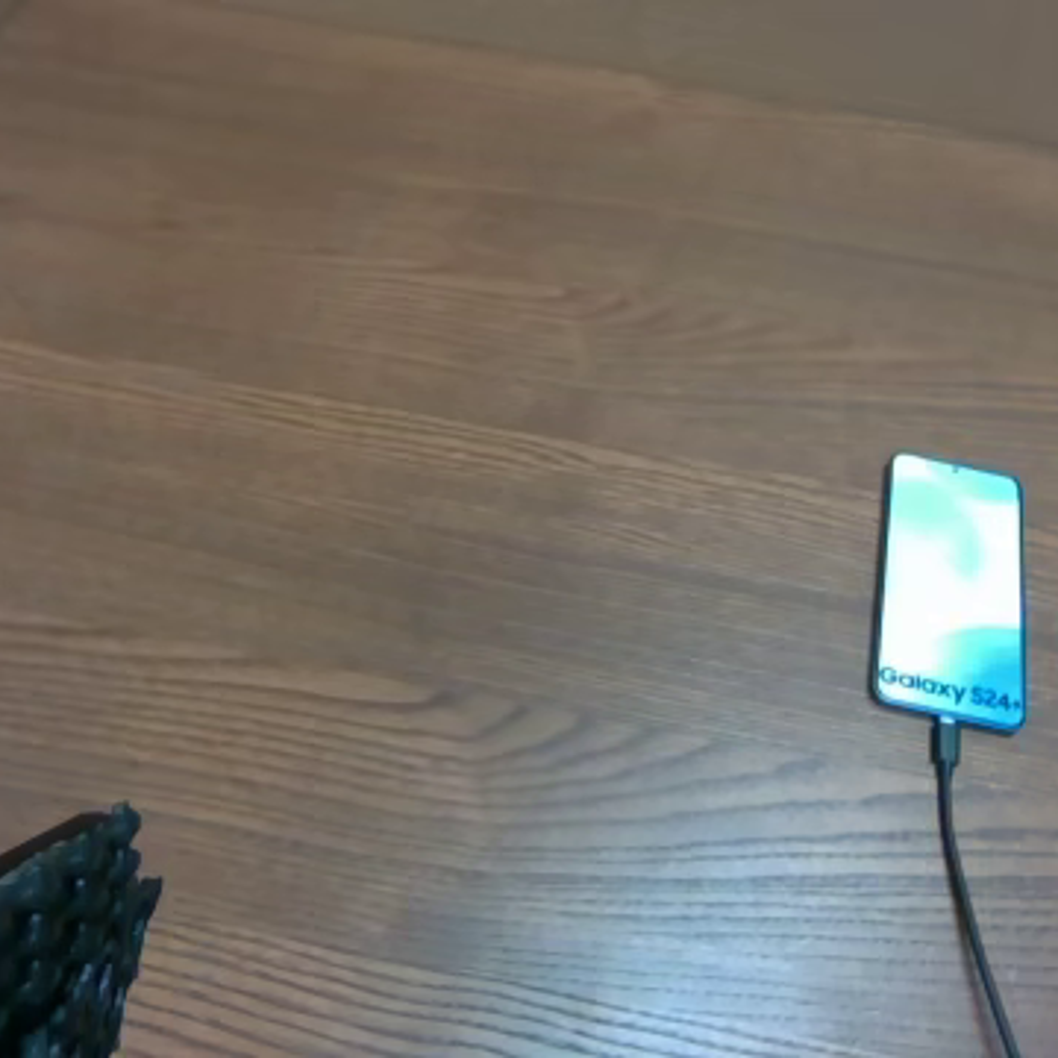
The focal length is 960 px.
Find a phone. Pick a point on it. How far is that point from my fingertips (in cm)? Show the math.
Where the fingertips would meet: at (590, 868), depth ≈ 9.5 cm
Phone: at (953, 598), depth ≈ 49.6 cm
Forward = object depth − fingertip depth = 49.6 − 9.5 = 40.1 cm
Right of the fingertips ≈ 18.5 cm
Down from the fingertips ≈ 0.1 cm
Distance = √(forward² + right² + down²) = √(40.1² + 18.5² + 0.1²) = 44.2 cm
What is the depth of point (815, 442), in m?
0.557
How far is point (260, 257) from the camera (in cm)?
60.2
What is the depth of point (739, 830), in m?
0.429
